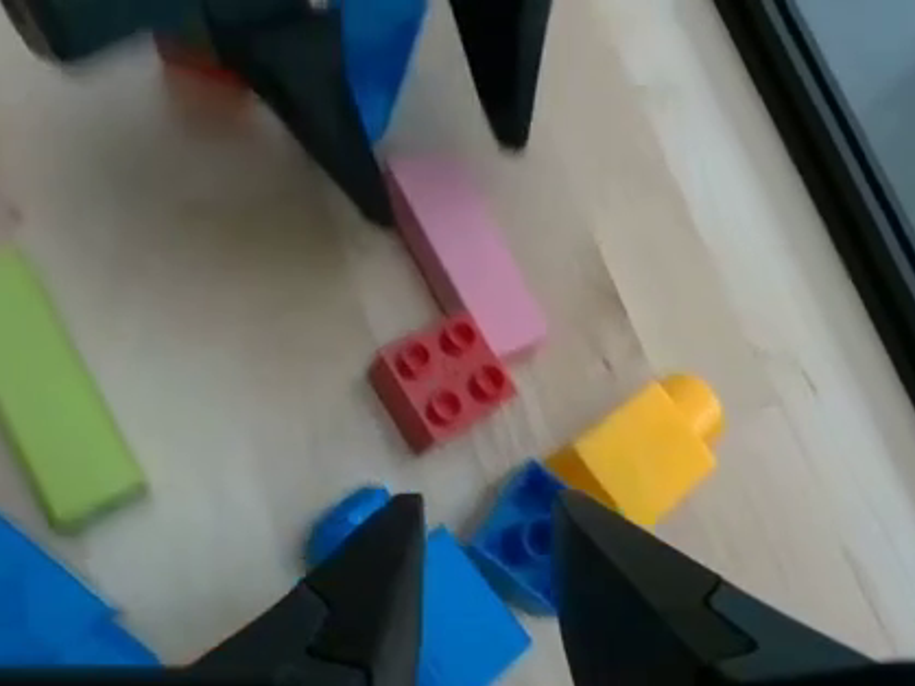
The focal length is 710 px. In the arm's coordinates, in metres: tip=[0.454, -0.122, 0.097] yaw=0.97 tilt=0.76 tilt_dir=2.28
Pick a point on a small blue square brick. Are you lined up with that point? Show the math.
Small blue square brick: pixel (477, 641)
Where the gripper would land if lowered straight down: (367, 586)
Error right in the image ~ 0.022 m
Error up in the image ~ -0.016 m
Image right, in the arm's axes = (cos(yaw), sin(yaw)) = (cos(0.97), sin(0.97)) = (0.565, 0.825)
Image up, in the arm's axes = (-sin(yaw), cos(yaw)) = (-0.825, 0.565)
Move = error right * image right + error up * image up = 0.022 * (0.565, 0.825) + (-0.016) * (-0.825, 0.565) = (0.026, 0.009) m
Goal = tip + move = (0.454, -0.122) + (0.026, 0.009) = (0.480, -0.113) m
Distance to move = sqrt(0.026**2 + 0.009**2) = 0.028 m
Lined up (within 0.02 m)? 0.028 >= 0.02, so no
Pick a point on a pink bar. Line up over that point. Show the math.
Pink bar: pixel (450, 232)
Where the gripper would land if lowered straight down: (367, 586)
Error right in the image ~ 0.020 m
Error up in the image ~ 0.107 m
Image right, in the arm's axes = (cos(yaw), sin(yaw)) = (cos(0.97), sin(0.97)) = (0.565, 0.825)
Image up, in the arm's axes = (-sin(yaw), cos(yaw)) = (-0.825, 0.565)
Move = error right * image right + error up * image up = 0.020 * (0.565, 0.825) + 0.107 * (-0.825, 0.565) = (-0.077, 0.077) m
Goal = tip + move = (0.454, -0.122) + (-0.077, 0.077) = (0.377, -0.045) m
Distance to move = sqrt((-0.077)**2 + 0.077**2) = 0.109 m
Already lined up (within 0.02 m)? 0.109 >= 0.02, so no
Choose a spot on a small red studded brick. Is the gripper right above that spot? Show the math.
Small red studded brick: pixel (442, 383)
Where the gripper would land if lowered straight down: (367, 586)
Error right in the image ~ 0.016 m
Error up in the image ~ 0.055 m
Image right, in the arm's axes = (cos(yaw), sin(yaw)) = (cos(0.97), sin(0.97)) = (0.565, 0.825)
Image up, in the arm's axes = (-sin(yaw), cos(yaw)) = (-0.825, 0.565)
Move = error right * image right + error up * image up = 0.016 * (0.565, 0.825) + 0.055 * (-0.825, 0.565) = (-0.036, 0.044) m
Goal = tip + move = (0.454, -0.122) + (-0.036, 0.044) = (0.418, -0.078) m
Distance to move = sqrt((-0.036)**2 + 0.044**2) = 0.057 m
Lined up (within 0.02 m)? 0.057 >= 0.02, so no
